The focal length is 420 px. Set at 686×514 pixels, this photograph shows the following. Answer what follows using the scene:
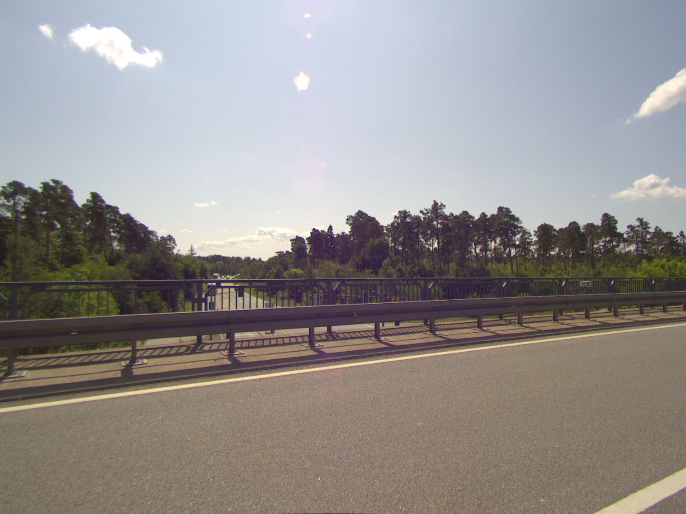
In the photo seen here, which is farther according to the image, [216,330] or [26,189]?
[26,189]

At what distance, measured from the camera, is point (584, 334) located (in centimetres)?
868

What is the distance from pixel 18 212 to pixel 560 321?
275ft

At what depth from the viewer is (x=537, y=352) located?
22.4 ft

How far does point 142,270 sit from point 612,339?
253ft

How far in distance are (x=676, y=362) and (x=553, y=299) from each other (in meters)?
3.51

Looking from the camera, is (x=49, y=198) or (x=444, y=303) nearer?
(x=444, y=303)

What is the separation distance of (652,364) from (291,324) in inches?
210

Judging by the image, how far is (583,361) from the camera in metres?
6.35

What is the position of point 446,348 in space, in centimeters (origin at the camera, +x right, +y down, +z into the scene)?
(175, 148, 714)

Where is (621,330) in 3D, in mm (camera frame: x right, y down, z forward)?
(6010, 1529, 9271)

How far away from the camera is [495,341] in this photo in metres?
7.79

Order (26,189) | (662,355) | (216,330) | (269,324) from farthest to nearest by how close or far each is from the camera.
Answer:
(26,189) > (662,355) > (269,324) > (216,330)

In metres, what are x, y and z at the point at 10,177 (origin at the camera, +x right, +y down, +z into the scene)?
(-53.97, -12.37, 67.39)

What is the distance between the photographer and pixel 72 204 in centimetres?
6990

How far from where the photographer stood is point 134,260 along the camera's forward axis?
77464mm

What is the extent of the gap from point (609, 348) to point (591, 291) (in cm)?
360

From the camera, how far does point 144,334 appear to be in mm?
5297

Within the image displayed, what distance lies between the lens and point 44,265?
57.1 ft

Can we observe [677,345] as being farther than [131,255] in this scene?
No

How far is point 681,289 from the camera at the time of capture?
1298cm

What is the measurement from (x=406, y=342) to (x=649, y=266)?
33005mm

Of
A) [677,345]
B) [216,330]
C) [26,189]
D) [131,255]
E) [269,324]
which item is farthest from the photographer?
[131,255]
